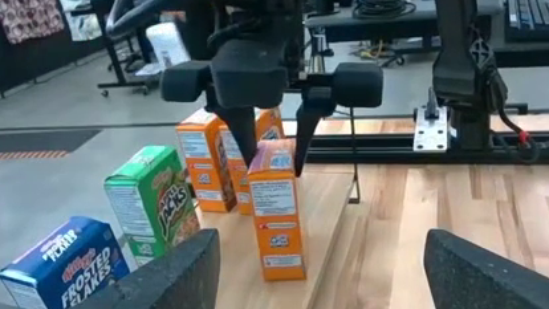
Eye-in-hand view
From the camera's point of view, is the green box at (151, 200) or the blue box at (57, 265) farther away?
the green box

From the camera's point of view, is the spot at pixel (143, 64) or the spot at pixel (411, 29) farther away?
the spot at pixel (143, 64)

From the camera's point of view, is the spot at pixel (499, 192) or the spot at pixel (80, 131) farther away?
the spot at pixel (80, 131)

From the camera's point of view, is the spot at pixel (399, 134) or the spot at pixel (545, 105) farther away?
the spot at pixel (545, 105)

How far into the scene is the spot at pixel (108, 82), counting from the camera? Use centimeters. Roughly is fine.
roughly 499 cm

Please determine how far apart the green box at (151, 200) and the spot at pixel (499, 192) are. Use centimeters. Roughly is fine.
roughly 45 cm

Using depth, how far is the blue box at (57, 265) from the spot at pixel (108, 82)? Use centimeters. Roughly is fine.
roughly 508 cm

